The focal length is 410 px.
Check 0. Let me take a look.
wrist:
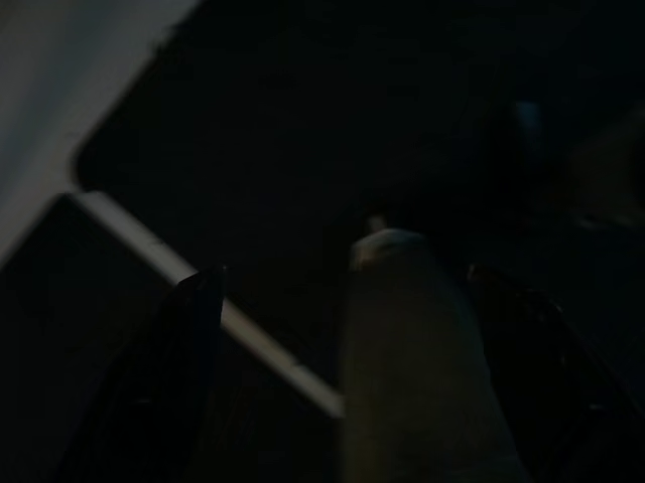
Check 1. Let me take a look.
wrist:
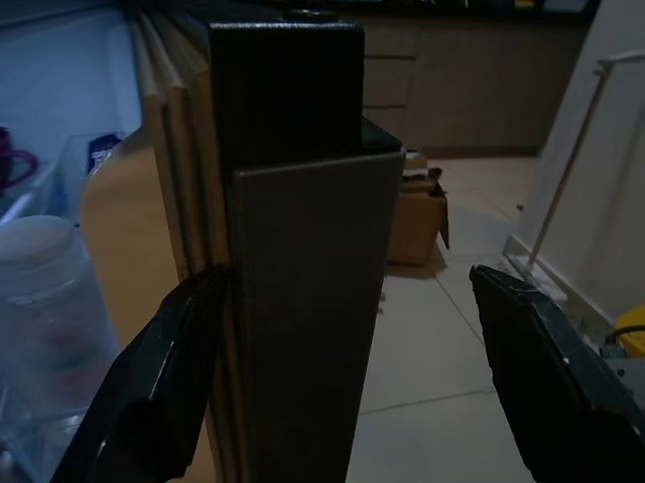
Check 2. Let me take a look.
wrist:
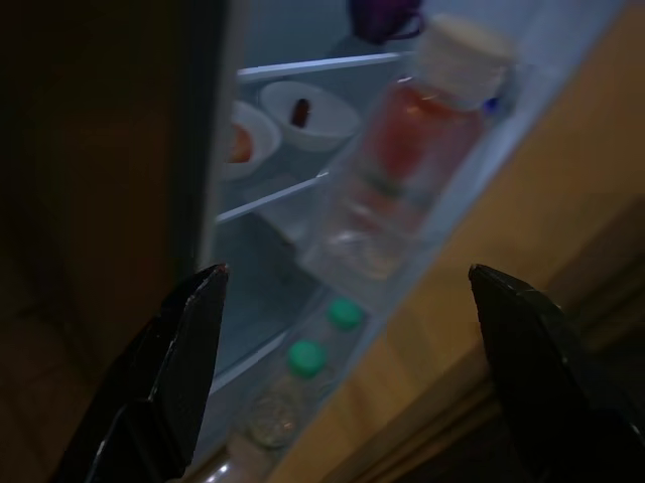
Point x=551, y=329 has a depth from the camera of 0.077 m.
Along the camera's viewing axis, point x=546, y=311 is 0.081 m out.
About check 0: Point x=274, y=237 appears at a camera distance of 0.391 m.
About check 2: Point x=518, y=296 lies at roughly 0.086 m from the camera.
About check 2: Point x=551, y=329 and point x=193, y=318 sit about 0.069 m from each other.
